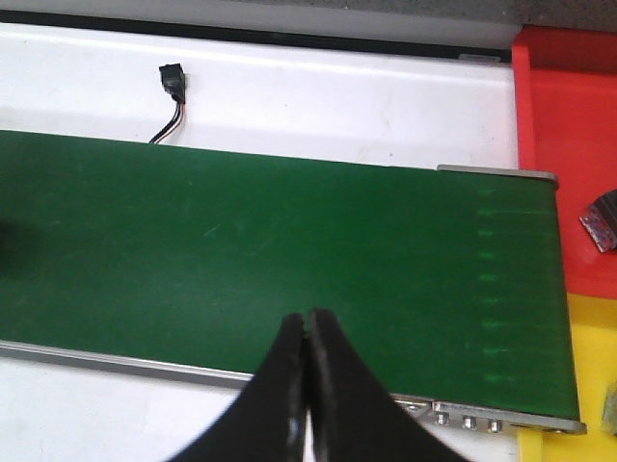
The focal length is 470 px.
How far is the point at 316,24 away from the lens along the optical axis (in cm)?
46.5

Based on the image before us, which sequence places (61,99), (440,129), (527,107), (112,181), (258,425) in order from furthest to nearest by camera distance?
(61,99), (440,129), (527,107), (112,181), (258,425)

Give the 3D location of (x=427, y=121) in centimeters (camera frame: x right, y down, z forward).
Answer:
(10.9, -8.8, 42.6)

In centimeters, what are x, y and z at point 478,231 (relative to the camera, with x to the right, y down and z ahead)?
(10.9, 0.7, 30.0)

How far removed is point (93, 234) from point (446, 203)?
23.2cm

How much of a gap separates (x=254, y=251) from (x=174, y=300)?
0.186 ft

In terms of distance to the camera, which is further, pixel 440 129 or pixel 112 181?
pixel 440 129

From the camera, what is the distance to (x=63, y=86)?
0.466 meters

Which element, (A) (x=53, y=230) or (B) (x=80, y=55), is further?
(B) (x=80, y=55)

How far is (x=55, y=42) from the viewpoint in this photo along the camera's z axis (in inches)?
19.45

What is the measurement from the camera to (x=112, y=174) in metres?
0.332

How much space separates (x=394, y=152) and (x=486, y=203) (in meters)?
0.121

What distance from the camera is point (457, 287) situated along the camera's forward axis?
285 millimetres

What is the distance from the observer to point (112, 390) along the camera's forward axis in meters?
0.333

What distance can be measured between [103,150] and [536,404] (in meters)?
0.317

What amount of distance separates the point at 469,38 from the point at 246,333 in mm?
349

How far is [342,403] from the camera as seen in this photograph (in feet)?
0.242

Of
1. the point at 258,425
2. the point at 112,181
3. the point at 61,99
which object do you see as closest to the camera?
the point at 258,425

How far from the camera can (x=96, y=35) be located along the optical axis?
49.6 centimetres

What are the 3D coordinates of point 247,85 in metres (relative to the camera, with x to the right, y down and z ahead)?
(-0.055, -0.129, 0.456)

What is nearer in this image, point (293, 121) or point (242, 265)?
point (242, 265)

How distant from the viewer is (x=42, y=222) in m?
0.318

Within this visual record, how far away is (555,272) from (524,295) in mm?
25
